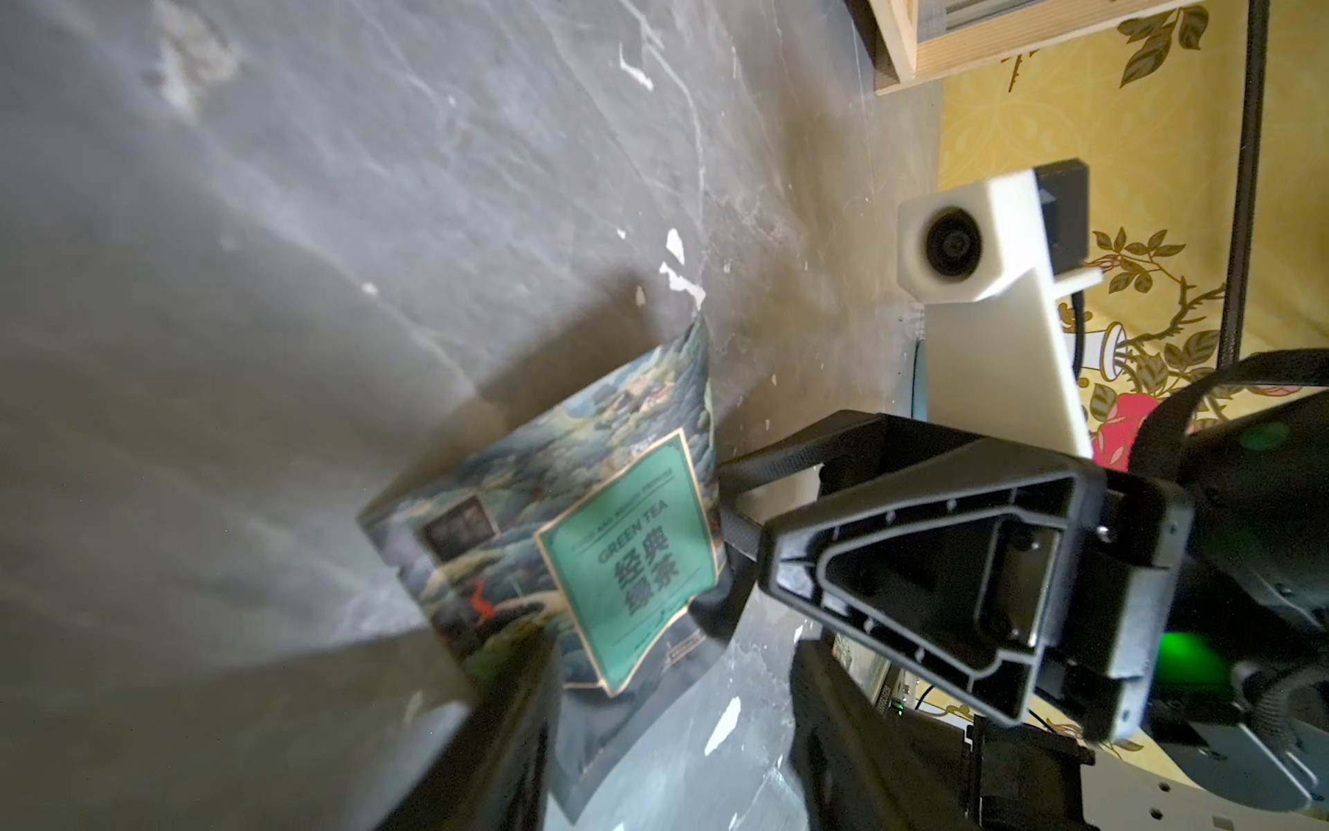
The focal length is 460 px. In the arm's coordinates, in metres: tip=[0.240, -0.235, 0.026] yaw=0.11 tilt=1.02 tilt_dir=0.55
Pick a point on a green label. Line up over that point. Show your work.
Green label: at (625, 568)
Going straight down, the gripper lands at: (595, 633)
Offset right in the image ≈ 0.009 m
Offset up in the image ≈ 0.012 m
Image right, in the arm's axes = (cos(yaw), sin(yaw)) = (cos(0.11), sin(0.11)) = (0.994, 0.110)
Image up, in the arm's axes = (-sin(yaw), cos(yaw)) = (-0.110, 0.994)
Move = offset right × image right + offset up × image up = 0.009 × (0.994, 0.110) + 0.012 × (-0.110, 0.994) = (0.008, 0.013) m
New position = tip + move = (0.240, -0.235) + (0.008, 0.013) = (0.248, -0.222) m
Length of the move = √(0.008² + 0.013²) = 0.015 m
Lined up to begin with (within 0.02 m)? 0.015 < 0.02, so yes
